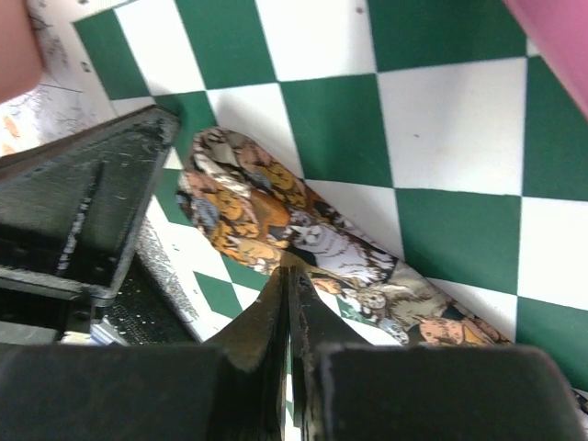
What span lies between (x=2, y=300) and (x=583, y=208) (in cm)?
20.1

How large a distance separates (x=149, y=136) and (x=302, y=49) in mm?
78

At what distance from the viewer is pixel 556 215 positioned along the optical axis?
0.351ft

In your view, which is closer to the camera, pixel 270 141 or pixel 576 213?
pixel 576 213

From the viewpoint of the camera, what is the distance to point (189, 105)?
0.553ft

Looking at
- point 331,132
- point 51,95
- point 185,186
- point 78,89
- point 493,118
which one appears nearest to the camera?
point 493,118

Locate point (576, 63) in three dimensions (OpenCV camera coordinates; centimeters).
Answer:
(4.7, -2.6, 6.6)

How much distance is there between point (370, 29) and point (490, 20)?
0.03 metres

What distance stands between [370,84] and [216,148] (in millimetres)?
64

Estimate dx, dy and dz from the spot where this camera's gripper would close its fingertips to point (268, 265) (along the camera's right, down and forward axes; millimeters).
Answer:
(-8, -3, 3)

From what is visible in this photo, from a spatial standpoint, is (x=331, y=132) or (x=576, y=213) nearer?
(x=576, y=213)

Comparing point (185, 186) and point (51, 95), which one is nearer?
point (185, 186)

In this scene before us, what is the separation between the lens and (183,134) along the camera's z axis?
18.3 centimetres

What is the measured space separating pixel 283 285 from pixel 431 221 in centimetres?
5.3

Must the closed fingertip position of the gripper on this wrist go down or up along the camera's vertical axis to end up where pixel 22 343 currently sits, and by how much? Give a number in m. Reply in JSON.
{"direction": "down", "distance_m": 0.029}

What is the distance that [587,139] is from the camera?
9.3 cm

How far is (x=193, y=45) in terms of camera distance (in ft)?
0.49

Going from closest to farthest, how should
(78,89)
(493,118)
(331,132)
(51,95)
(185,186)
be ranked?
1. (493,118)
2. (331,132)
3. (185,186)
4. (78,89)
5. (51,95)

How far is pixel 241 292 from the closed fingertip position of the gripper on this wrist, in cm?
9.4

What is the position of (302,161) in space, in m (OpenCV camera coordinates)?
(0.003, -0.022, 0.149)

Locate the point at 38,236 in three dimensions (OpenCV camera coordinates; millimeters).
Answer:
(-106, 7, 162)

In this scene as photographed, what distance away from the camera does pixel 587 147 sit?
0.308 ft

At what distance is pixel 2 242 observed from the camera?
15.6 centimetres

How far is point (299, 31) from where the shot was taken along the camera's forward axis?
12.0cm

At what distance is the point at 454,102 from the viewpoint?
106 mm

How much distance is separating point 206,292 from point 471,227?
0.608ft

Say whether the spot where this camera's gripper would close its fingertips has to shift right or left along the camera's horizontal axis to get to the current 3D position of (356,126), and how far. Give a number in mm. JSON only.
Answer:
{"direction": "right", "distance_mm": 21}
